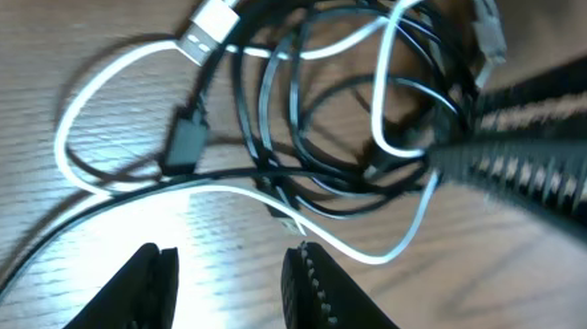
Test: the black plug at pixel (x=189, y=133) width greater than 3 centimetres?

No.

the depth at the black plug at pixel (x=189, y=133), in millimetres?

184 millimetres.

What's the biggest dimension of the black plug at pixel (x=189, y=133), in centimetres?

3.2 centimetres.

